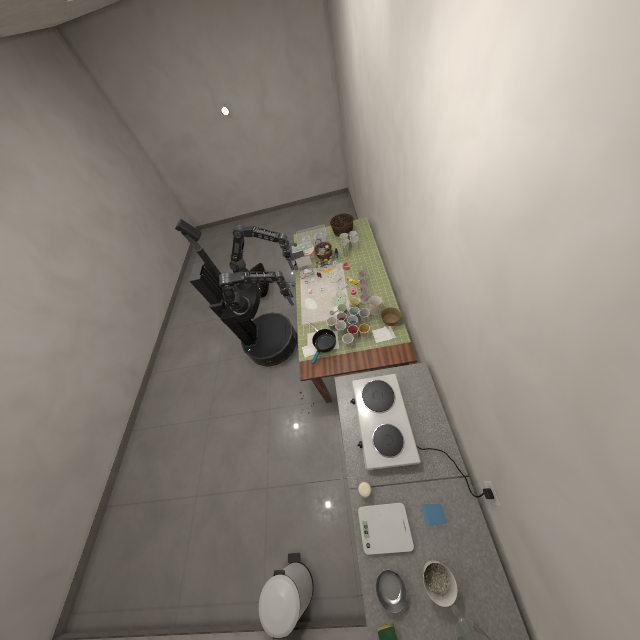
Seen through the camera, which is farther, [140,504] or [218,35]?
[218,35]

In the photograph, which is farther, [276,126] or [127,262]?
[276,126]

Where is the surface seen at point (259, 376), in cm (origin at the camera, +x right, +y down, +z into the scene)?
(-66.3, 61.9, 270.0)

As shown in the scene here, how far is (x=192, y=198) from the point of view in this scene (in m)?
4.280

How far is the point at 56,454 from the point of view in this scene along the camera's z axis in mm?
1992

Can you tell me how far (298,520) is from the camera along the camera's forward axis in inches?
75.58

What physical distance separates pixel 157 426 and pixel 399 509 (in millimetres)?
2571

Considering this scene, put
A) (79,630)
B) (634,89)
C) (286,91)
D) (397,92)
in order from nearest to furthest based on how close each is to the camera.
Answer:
(634,89), (397,92), (79,630), (286,91)

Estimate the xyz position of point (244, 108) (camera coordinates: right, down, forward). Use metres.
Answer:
(-1.033, -2.893, 3.373)

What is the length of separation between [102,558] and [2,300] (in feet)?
7.264

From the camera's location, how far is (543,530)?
27.72 inches

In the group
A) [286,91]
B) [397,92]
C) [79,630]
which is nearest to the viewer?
[397,92]

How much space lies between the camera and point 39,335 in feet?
6.666

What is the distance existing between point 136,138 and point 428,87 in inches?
173.37

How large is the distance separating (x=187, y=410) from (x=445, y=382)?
2569 mm

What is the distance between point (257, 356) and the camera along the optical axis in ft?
8.371

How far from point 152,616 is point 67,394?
1827 millimetres

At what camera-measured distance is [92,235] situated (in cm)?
264.5

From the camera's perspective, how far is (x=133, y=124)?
11.174 feet

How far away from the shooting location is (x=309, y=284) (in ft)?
7.476

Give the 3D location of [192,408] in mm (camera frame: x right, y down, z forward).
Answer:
(-1371, 951, 2651)

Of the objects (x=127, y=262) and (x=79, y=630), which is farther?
(x=127, y=262)

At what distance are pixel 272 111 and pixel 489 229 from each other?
3.974 m
